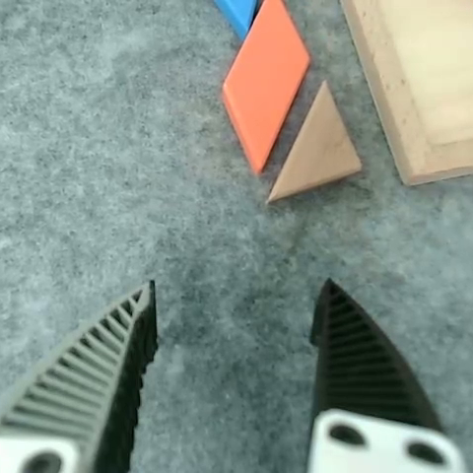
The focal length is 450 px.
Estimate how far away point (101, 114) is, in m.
0.152
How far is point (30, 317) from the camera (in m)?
0.133
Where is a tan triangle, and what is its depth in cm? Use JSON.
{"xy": [316, 152], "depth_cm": 14.2}
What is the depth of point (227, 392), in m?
0.130
